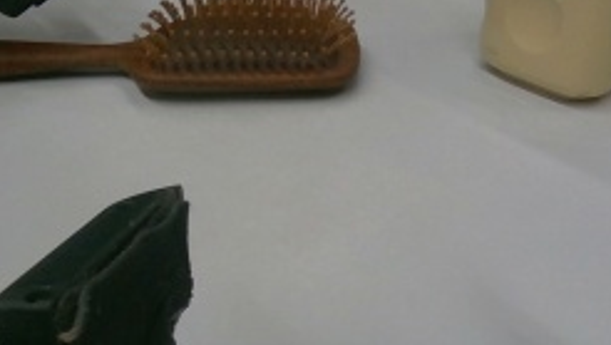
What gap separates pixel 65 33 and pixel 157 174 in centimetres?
19.5

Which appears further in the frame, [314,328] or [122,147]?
[122,147]

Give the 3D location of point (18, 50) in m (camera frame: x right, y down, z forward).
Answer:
(-0.168, -0.072, 0.337)

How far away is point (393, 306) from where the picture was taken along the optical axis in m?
0.185

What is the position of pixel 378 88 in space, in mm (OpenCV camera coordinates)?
(43, -48, 309)

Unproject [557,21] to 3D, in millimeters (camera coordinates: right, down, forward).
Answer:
(127, -76, 261)

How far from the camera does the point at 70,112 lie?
0.307m

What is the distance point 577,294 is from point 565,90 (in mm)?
135

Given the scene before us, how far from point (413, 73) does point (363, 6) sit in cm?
11.2

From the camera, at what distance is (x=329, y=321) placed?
0.600ft

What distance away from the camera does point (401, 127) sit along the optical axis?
275 millimetres

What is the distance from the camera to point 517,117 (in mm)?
275

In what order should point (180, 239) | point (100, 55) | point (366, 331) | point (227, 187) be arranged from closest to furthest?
point (180, 239) < point (366, 331) < point (227, 187) < point (100, 55)

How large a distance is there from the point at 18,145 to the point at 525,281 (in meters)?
0.248

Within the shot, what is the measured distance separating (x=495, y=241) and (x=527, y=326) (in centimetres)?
4.0

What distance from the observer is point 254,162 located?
0.260 metres

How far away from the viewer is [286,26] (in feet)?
1.001

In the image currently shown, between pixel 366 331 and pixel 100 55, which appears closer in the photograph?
pixel 366 331

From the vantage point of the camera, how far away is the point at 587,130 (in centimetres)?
26.3

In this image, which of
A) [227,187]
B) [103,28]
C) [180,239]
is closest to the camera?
[180,239]

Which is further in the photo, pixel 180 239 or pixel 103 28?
pixel 103 28

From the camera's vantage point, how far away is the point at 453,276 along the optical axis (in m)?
0.194

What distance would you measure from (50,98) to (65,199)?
0.100m
